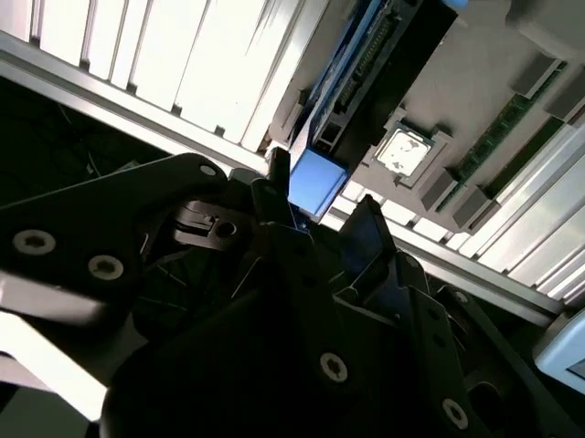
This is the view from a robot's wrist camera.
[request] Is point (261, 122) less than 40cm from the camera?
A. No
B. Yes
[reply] B.
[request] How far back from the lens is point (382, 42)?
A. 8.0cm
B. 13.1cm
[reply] B.
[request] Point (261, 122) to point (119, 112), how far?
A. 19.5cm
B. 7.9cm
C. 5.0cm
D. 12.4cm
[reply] D.
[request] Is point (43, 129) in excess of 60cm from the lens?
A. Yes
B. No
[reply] A.
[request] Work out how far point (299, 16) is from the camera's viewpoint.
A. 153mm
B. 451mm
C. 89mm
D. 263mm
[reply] D.
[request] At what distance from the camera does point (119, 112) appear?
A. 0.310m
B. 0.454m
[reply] A.
